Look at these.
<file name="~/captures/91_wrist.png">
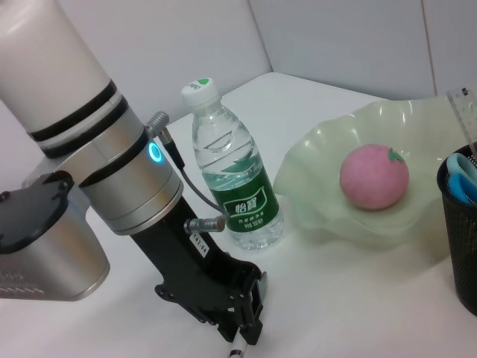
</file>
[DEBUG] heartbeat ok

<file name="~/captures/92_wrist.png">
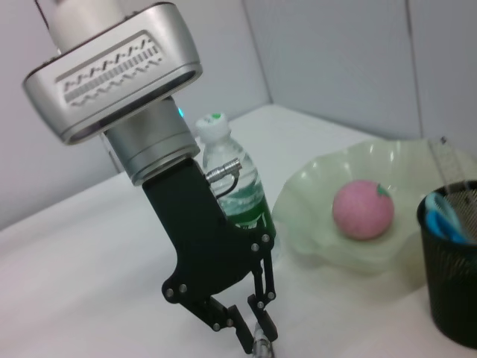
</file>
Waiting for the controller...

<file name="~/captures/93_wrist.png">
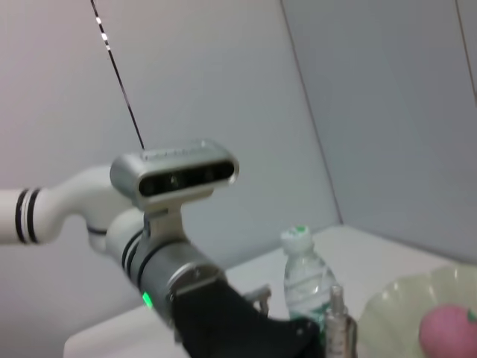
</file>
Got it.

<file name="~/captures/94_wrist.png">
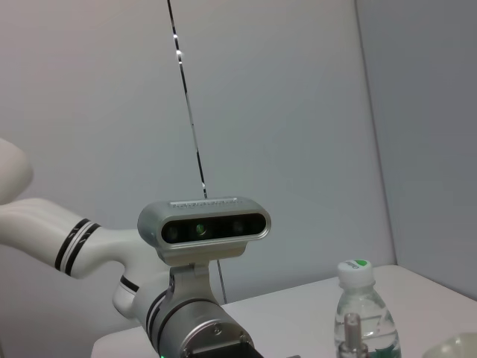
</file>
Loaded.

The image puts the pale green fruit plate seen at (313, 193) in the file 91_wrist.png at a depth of 46.9 cm.
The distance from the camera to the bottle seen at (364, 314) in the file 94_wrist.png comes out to 40.8 cm.
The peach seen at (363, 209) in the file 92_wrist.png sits 46.8 cm from the camera.
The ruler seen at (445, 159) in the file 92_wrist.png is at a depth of 34.9 cm.
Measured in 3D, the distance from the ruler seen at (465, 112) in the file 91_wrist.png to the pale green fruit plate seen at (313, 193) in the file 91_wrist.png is 19.4 cm.
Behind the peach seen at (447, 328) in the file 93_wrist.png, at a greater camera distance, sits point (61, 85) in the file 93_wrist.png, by 34.6 cm.
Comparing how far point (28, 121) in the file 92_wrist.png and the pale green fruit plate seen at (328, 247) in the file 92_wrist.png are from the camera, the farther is point (28, 121) in the file 92_wrist.png.
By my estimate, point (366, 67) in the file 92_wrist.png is 65.3 cm from the camera.
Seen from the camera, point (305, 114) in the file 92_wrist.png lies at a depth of 85.4 cm.
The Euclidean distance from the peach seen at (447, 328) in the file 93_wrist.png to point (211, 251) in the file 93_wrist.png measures 53.3 cm.
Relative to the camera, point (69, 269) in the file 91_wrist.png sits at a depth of 21.9 cm.
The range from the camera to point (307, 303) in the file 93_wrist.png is 45.5 cm.
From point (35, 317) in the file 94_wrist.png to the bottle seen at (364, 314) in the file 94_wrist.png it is 62.0 cm.
